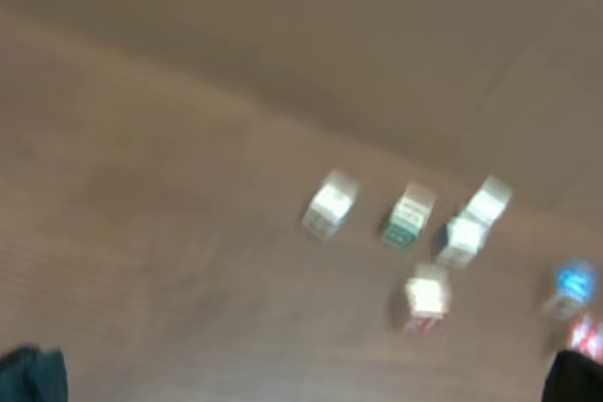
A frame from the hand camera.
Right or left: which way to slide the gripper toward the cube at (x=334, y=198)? Right, I think.
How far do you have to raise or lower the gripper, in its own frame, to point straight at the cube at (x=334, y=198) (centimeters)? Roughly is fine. It's 12 centimeters down.
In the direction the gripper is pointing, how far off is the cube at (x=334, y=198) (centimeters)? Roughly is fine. 33 centimeters along the approach axis.
